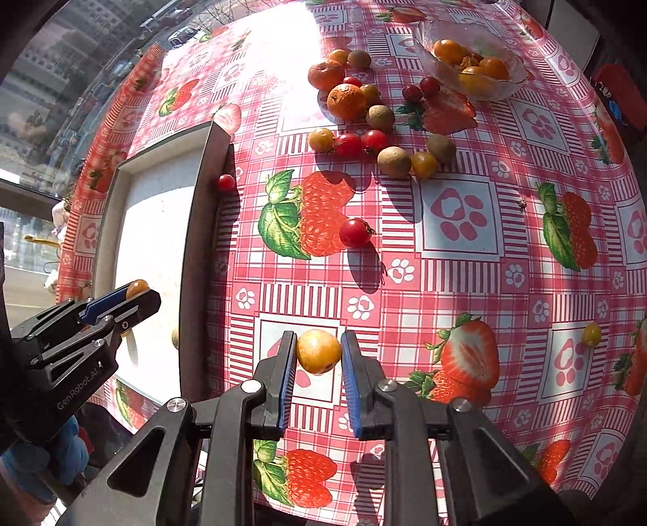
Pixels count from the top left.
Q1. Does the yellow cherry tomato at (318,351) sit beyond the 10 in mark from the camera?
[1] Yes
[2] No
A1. 2

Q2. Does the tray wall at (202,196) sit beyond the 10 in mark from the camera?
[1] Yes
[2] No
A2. 2

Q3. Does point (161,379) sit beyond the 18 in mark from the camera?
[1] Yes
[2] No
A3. 2

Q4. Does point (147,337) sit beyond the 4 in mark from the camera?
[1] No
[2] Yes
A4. 2

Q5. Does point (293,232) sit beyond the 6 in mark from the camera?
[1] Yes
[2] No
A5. 1

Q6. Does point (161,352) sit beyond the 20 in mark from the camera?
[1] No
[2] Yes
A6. 1

